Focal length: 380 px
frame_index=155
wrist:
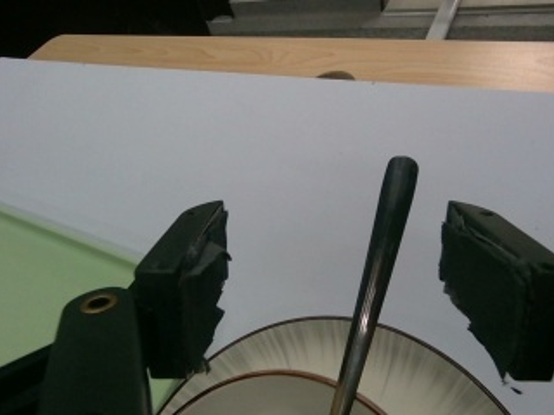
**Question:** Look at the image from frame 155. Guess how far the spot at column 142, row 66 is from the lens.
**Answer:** 51.5 centimeters.

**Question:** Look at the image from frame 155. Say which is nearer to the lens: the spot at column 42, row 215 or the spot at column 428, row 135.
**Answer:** The spot at column 428, row 135.

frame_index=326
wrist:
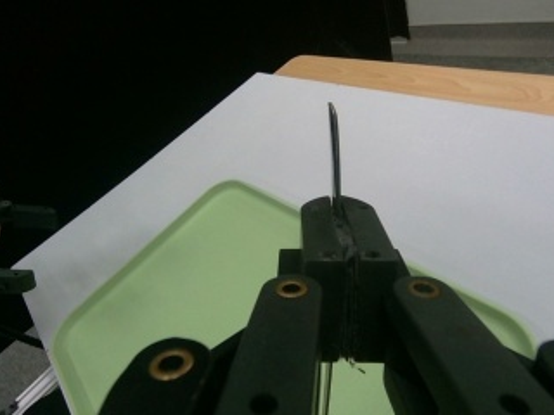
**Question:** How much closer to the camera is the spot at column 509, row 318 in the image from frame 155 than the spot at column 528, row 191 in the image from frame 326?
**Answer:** 24.3 centimeters.

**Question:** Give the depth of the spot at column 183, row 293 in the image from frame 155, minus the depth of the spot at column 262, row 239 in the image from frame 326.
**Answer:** -32.5 centimeters.

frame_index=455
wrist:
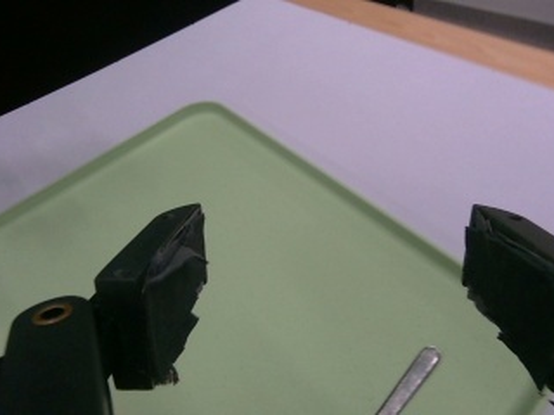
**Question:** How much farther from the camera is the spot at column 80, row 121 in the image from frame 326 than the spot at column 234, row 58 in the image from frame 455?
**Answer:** 40.4 centimeters.

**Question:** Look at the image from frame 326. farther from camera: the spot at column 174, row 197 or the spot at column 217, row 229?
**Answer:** The spot at column 174, row 197.

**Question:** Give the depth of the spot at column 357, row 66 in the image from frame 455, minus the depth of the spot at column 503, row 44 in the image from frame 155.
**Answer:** 7.0 centimeters.

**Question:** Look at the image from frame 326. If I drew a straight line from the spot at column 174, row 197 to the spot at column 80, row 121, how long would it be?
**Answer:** 50.4 centimeters.

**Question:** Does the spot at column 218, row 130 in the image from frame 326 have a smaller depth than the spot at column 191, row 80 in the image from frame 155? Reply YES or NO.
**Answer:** NO.

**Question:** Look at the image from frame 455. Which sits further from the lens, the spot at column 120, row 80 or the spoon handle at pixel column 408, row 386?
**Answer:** The spot at column 120, row 80.

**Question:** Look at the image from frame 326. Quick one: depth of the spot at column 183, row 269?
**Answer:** 41.4 centimeters.

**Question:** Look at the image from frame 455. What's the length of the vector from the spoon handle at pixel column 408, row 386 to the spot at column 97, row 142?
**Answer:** 37.1 centimeters.

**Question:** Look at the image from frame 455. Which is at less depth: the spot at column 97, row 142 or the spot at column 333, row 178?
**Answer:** The spot at column 333, row 178.

